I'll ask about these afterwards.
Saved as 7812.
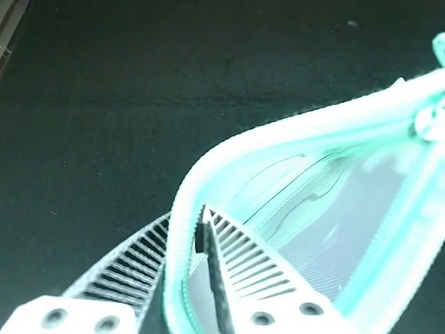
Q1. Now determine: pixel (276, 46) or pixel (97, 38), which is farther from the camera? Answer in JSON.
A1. {"value": "pixel (97, 38)"}

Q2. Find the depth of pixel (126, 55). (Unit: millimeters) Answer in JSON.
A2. {"value_mm": 329}

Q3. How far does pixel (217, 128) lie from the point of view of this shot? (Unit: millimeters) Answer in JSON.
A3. {"value_mm": 285}

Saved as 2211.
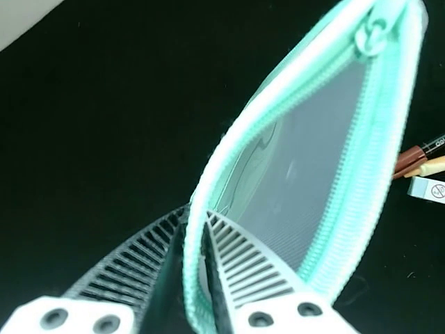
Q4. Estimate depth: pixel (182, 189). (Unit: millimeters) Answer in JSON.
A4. {"value_mm": 335}

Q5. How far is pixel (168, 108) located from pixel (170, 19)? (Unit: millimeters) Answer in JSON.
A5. {"value_mm": 102}

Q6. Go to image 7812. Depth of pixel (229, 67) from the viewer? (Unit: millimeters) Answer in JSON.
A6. {"value_mm": 292}

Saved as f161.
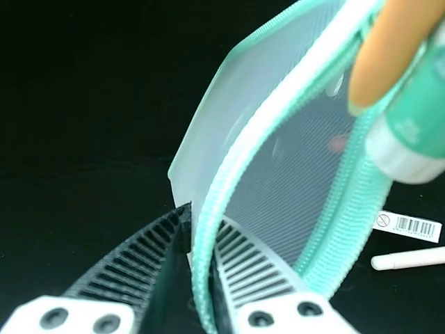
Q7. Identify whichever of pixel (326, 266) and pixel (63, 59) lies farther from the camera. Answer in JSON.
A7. {"value": "pixel (63, 59)"}

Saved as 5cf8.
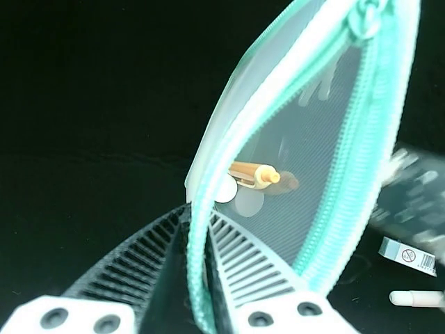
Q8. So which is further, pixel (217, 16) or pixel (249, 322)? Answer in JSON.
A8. {"value": "pixel (217, 16)"}

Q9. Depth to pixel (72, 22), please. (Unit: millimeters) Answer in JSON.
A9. {"value_mm": 346}

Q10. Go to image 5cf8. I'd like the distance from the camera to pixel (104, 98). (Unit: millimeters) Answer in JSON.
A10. {"value_mm": 332}

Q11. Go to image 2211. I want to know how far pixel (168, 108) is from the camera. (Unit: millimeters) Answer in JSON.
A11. {"value_mm": 348}

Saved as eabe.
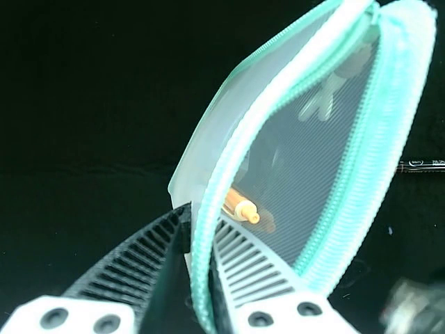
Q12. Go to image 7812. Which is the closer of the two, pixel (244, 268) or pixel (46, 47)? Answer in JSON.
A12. {"value": "pixel (244, 268)"}

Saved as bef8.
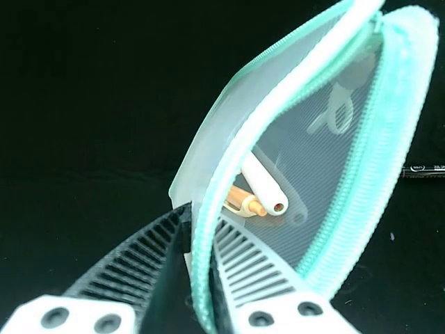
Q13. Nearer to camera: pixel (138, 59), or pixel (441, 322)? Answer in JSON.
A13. {"value": "pixel (441, 322)"}

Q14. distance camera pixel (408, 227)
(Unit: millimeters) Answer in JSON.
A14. {"value_mm": 256}

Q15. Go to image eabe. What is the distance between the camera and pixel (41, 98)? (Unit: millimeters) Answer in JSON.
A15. {"value_mm": 323}

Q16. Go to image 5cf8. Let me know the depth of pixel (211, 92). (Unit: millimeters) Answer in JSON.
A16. {"value_mm": 309}

